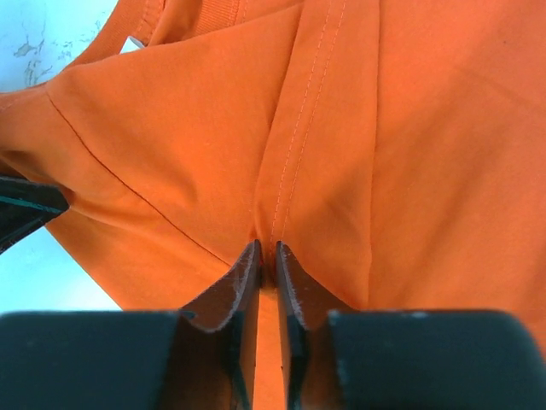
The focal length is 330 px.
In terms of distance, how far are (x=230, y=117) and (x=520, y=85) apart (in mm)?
134

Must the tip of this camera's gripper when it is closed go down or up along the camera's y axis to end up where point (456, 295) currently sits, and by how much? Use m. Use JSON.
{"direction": "down", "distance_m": 0.024}

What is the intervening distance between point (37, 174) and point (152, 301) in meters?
0.09

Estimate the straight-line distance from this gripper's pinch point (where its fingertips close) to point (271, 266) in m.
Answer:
0.01

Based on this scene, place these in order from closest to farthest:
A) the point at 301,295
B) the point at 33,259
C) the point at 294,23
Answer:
the point at 301,295 → the point at 294,23 → the point at 33,259

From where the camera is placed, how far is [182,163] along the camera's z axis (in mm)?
166

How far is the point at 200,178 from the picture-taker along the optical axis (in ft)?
0.55

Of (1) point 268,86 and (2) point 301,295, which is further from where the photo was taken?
(1) point 268,86

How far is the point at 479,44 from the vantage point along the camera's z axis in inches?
5.88

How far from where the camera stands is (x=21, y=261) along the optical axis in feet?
0.65

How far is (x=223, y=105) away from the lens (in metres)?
0.16

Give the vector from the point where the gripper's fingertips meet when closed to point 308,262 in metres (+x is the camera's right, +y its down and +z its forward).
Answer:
(0.020, 0.006, 0.010)

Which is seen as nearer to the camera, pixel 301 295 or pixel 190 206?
pixel 301 295

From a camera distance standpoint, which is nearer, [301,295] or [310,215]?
[301,295]

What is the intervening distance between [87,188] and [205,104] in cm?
7.0

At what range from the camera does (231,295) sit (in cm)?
8.9

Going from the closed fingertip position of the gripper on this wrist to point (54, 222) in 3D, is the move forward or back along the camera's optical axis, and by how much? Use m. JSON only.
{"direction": "forward", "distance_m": 0.035}

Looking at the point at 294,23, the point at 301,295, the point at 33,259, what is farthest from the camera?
the point at 33,259

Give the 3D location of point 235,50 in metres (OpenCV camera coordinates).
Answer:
(-0.017, -0.073, 0.156)

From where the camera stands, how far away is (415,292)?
16.6cm

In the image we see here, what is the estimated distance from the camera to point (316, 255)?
15.8 cm

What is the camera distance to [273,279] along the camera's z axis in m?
0.16

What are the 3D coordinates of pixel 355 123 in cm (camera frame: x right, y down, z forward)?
(3.8, -3.7, 14.9)

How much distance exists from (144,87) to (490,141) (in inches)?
6.49

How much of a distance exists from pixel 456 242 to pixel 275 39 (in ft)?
0.42

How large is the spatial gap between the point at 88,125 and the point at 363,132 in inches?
4.98

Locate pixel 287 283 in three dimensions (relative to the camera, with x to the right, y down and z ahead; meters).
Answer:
(0.005, 0.023, 0.099)
